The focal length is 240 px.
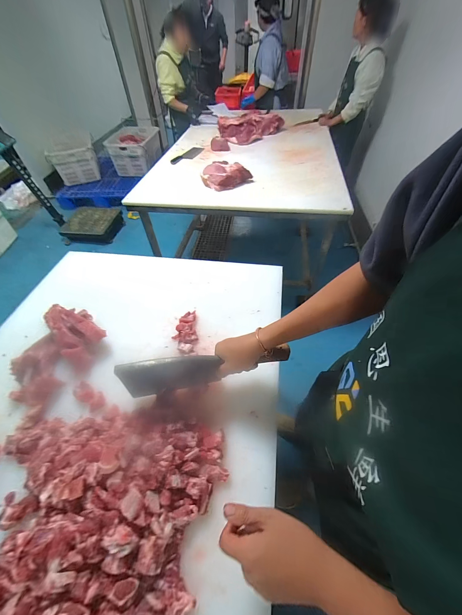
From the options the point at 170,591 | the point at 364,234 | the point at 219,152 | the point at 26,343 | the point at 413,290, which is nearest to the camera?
the point at 413,290

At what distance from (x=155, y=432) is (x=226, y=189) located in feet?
3.913

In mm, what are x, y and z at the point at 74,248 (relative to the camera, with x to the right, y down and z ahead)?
(-1305, -494, 2009)

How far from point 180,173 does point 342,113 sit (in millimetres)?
1223

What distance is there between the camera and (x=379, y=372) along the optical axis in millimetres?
226

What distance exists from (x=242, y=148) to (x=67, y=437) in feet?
5.854

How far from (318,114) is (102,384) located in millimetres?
2332

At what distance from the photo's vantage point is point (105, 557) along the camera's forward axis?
0.353 metres

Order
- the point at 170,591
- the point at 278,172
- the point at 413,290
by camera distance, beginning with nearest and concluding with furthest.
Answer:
1. the point at 413,290
2. the point at 170,591
3. the point at 278,172

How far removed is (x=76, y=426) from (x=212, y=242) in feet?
6.184

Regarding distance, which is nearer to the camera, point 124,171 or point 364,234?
point 364,234

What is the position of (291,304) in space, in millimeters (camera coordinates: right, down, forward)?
(422, -22, 1681)

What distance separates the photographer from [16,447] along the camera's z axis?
454 mm

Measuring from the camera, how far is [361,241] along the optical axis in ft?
6.692

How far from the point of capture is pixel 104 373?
0.566 metres

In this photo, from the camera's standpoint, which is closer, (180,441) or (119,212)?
(180,441)

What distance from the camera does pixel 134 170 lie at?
2.363 metres

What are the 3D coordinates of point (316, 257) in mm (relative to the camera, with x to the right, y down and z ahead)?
(739, -431, 2073)

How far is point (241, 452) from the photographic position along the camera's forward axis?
1.517 ft

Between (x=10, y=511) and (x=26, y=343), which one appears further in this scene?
(x=26, y=343)

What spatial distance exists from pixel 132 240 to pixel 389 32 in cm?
212.4

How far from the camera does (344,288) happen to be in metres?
0.397

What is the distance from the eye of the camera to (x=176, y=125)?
1.986m
